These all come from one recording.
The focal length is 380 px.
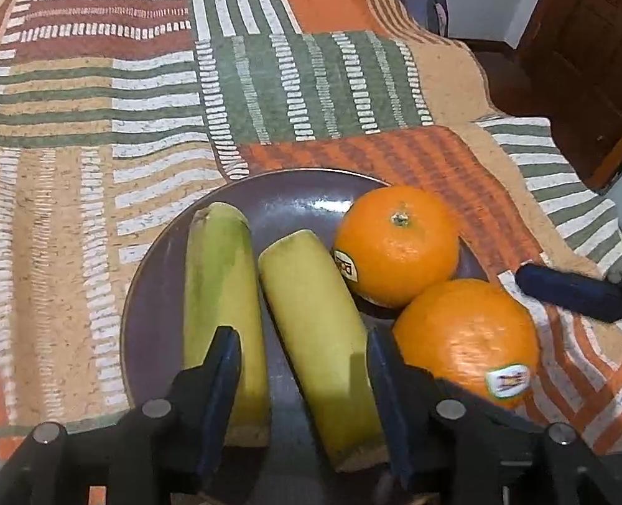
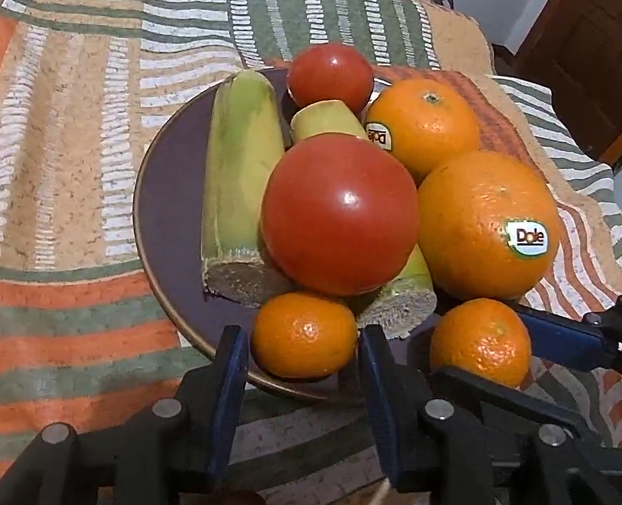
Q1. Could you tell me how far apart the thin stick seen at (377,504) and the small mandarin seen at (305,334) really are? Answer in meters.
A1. 0.072 m

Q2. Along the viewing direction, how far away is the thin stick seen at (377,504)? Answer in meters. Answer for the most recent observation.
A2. 0.115 m

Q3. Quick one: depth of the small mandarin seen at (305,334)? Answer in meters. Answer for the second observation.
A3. 0.113 m

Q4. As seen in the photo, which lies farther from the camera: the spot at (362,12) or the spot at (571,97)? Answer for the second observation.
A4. The spot at (571,97)

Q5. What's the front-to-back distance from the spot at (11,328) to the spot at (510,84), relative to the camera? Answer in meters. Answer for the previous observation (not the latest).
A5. 1.454 m

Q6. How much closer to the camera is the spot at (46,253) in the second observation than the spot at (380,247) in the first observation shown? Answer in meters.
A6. 0.039 m

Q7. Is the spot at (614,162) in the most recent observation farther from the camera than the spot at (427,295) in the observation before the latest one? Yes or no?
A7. Yes

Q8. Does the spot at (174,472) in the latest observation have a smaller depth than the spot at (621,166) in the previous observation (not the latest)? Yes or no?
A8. Yes

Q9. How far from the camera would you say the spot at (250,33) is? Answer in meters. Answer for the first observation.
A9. 0.319 m

